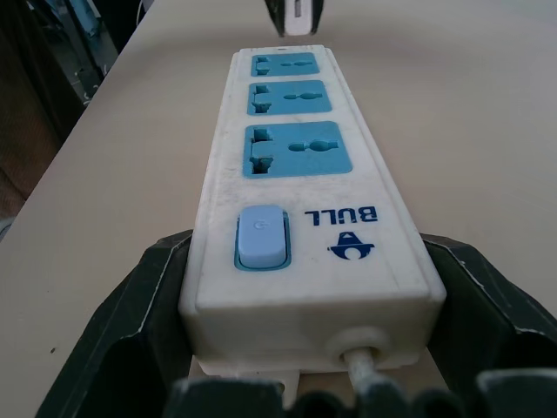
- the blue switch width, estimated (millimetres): 11
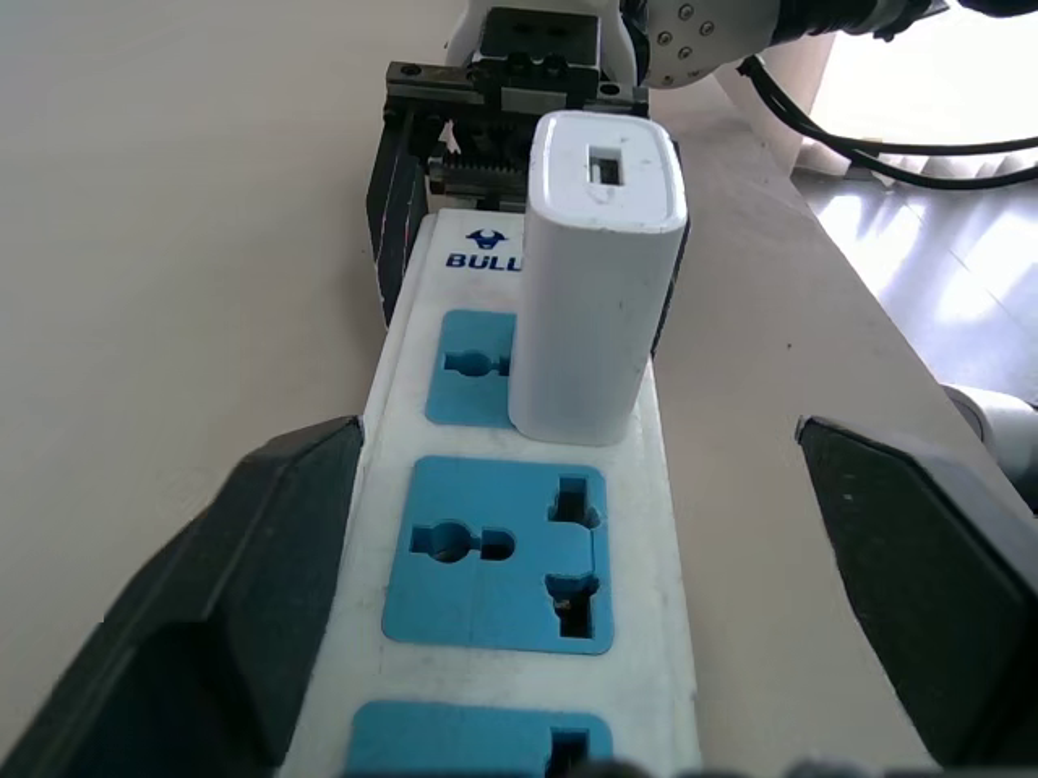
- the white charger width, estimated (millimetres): 23
